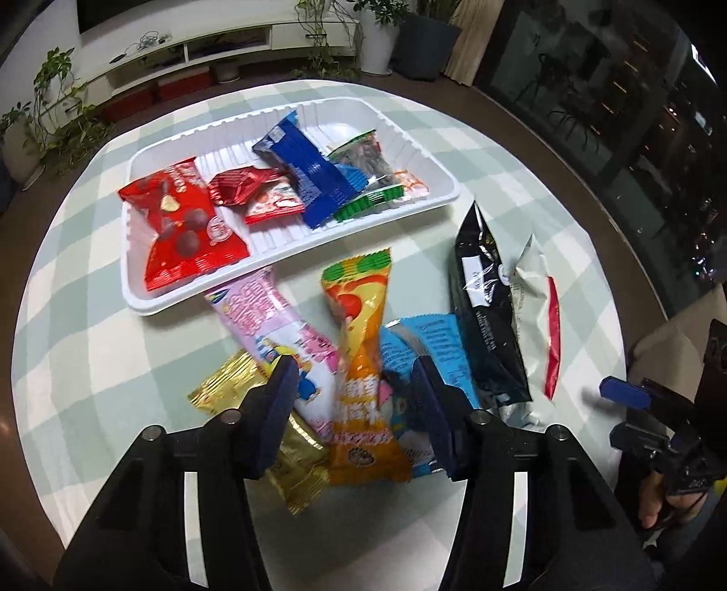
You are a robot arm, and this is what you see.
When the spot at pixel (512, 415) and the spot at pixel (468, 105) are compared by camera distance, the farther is the spot at pixel (468, 105).
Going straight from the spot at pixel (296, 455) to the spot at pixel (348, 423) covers 3.5 cm.
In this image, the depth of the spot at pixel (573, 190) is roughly 138.9 cm.
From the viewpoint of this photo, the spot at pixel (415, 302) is 19.0 cm away.
